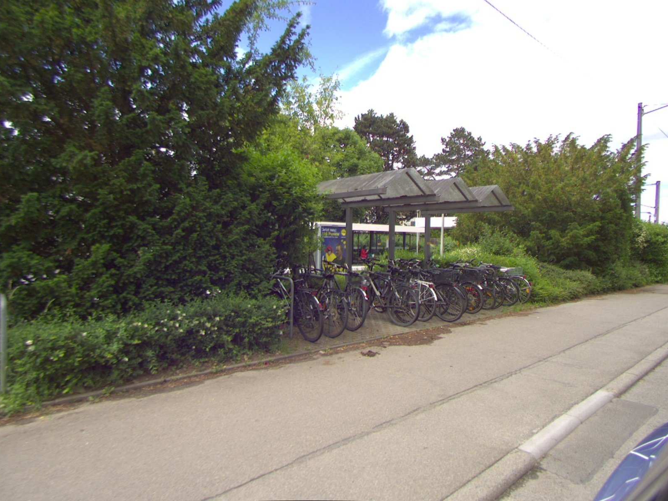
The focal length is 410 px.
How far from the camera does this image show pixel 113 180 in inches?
164

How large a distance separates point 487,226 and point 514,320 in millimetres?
5359

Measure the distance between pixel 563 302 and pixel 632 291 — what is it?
5.29 meters

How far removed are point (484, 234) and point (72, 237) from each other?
1154 cm

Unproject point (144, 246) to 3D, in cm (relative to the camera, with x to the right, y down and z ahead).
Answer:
(-210, -4, 447)

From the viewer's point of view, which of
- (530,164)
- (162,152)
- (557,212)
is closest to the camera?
(162,152)

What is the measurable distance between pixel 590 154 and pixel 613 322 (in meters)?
8.08

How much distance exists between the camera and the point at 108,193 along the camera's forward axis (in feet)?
13.8

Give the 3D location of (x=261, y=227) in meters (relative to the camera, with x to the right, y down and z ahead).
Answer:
(-1.26, -0.39, 7.14)

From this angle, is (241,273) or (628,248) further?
(628,248)

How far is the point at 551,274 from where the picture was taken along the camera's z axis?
13.1 meters

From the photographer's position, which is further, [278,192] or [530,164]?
[530,164]

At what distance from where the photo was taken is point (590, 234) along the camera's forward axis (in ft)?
45.9

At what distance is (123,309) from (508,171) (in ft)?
53.1

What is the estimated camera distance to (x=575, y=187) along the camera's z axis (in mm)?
14228

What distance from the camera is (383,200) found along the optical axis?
28.2 ft

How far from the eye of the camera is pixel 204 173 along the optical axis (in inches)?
231

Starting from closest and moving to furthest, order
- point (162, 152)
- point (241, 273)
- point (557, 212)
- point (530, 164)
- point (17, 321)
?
point (17, 321) → point (162, 152) → point (241, 273) → point (557, 212) → point (530, 164)

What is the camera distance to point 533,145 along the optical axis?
50.4 feet

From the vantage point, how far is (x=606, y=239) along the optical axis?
14.3 m

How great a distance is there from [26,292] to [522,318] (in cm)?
837

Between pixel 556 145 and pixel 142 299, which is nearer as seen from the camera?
pixel 142 299

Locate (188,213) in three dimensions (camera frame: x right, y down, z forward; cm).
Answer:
(-176, -42, 489)
